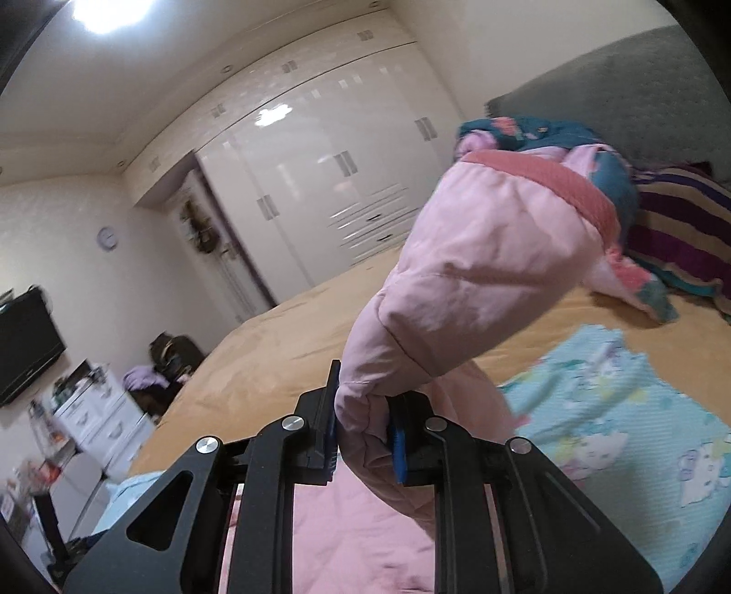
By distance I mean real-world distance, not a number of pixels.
**Question:** Distance of point x=595, y=358 relative to point x=416, y=349?
**Answer:** roughly 0.37 m

**Question:** which of point x=416, y=349 and point x=388, y=145 does the camera see from farther away
**Answer:** point x=388, y=145

**Question:** Tell me the distance between the camera and point x=595, y=358.
**Answer:** roughly 0.28 m

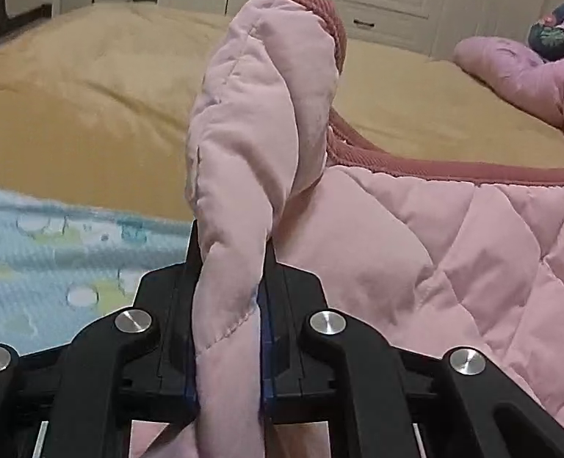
**Question:** Distance of point x=16, y=212 relative to point x=507, y=310?
**Answer:** roughly 0.46 m

**Question:** which of point x=0, y=133 and point x=16, y=212 does the camera see from farther away
**Answer:** point x=0, y=133

**Question:** Tell me the distance between the camera and point x=507, y=310.
**Answer:** roughly 0.21 m

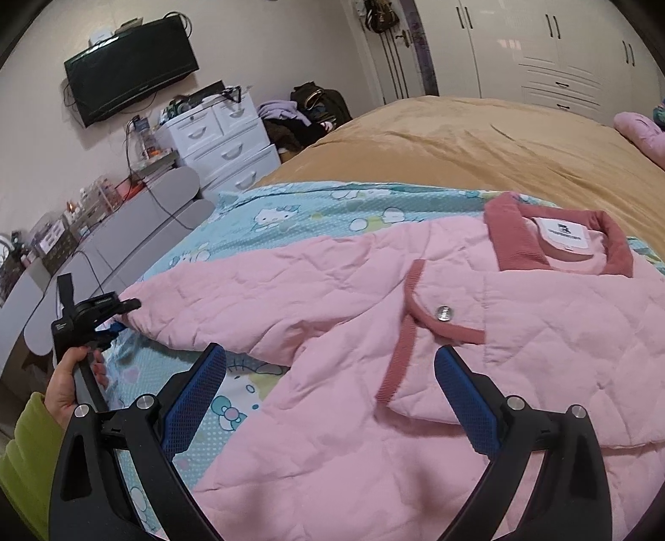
**Question:** Distance of point x=442, y=276 relative to point x=314, y=438?
**Answer:** roughly 0.17 m

**Question:** which of point x=299, y=174 and point x=314, y=438 does the camera see from farther away
**Answer:** point x=299, y=174

**Question:** Tell me the distance between the camera and point x=442, y=276.
**Answer:** roughly 0.22 m

